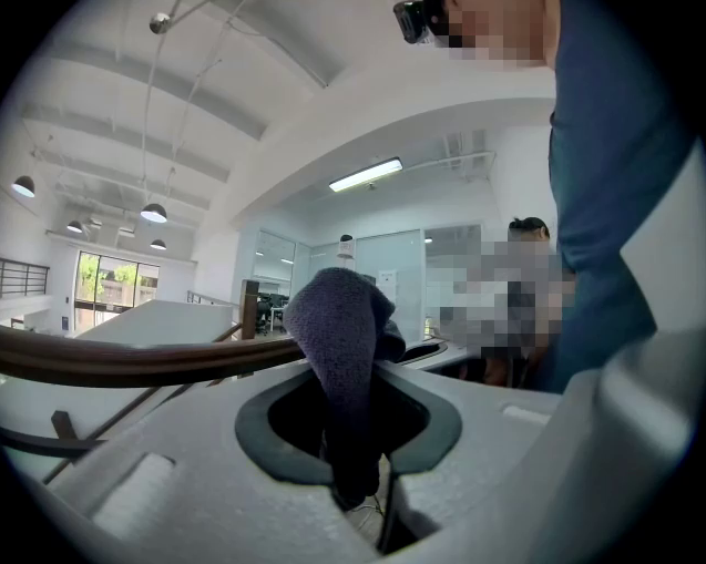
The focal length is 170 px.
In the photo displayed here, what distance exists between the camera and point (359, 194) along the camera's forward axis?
3237 millimetres

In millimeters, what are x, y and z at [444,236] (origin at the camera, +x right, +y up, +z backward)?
(1603, 790, -2659)

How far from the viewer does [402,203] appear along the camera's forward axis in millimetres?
2792

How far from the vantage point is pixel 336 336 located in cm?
8.3

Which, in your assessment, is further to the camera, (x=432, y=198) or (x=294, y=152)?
(x=432, y=198)

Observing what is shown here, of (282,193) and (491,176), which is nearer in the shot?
(282,193)

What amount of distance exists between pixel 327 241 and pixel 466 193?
9.126ft

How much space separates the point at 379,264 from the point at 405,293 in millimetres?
677

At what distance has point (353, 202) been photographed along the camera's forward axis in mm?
3298

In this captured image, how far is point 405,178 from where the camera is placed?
2.801 m

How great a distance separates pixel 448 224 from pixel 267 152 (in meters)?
2.868

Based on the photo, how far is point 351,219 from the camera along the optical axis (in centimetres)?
326.2

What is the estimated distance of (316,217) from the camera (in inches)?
147.52

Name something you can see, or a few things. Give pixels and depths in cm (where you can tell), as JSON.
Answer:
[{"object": "handrail", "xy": [131, 358]}, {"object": "cloth", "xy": [341, 330], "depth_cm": 8.4}]

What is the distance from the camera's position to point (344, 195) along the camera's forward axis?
339.4cm

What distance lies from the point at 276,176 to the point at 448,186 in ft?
8.750

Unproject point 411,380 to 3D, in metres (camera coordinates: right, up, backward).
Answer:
(0.028, -0.047, -0.072)

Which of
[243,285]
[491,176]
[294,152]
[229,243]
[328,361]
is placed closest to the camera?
[328,361]
